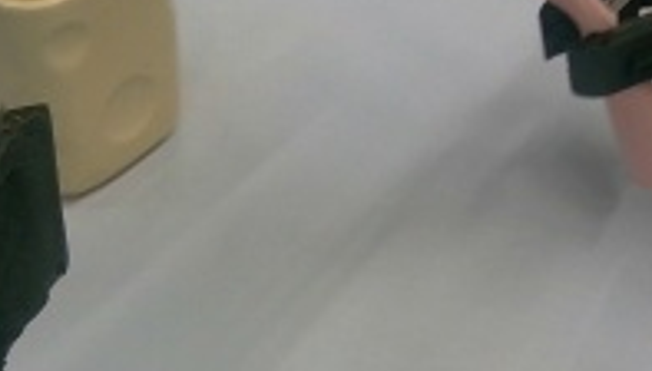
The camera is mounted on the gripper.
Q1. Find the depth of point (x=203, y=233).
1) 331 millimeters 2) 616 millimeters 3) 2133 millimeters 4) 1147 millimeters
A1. 1

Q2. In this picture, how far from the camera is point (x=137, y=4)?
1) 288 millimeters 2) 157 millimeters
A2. 1

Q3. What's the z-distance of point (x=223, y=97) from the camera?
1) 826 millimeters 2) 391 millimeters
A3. 2

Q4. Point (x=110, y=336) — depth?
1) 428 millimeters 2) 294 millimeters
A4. 2

